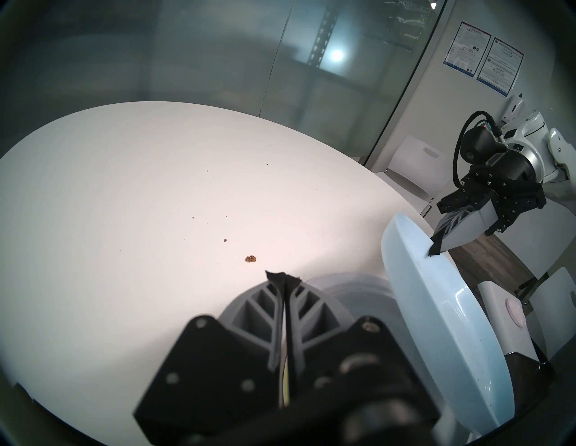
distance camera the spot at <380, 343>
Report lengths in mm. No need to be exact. Its depth is about 66 millimeters.
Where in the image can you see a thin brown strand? This image doesn't seem to have a thin brown strand in it.
